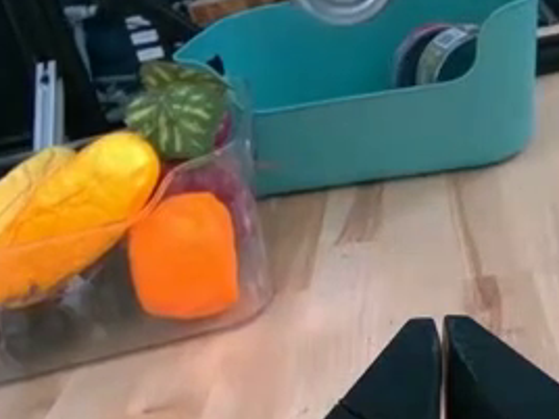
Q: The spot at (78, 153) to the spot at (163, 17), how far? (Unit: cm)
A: Around 35 centimeters.
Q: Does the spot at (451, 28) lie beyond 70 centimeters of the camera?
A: No.
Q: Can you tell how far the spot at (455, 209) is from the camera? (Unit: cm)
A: It's 46 centimeters away.
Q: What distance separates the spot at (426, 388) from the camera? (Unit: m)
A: 0.08 meters, roughly.
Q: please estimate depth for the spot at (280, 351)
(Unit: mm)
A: It's roughly 367 millimeters from the lens.
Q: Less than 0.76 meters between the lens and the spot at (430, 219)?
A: Yes.
